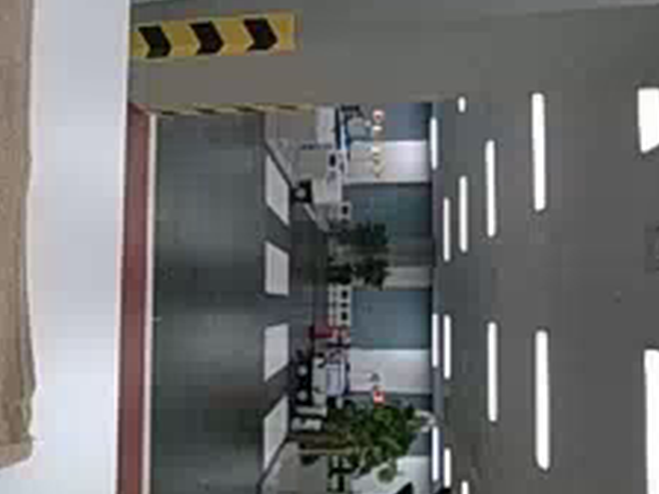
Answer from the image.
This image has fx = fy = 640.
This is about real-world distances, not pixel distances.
distance pixel (260, 460) to pixel (163, 457): 3.05 m
pixel (301, 386) camera distance: 9.48 m
pixel (260, 460) z-depth: 6.29 m
pixel (163, 457) depth: 3.41 m
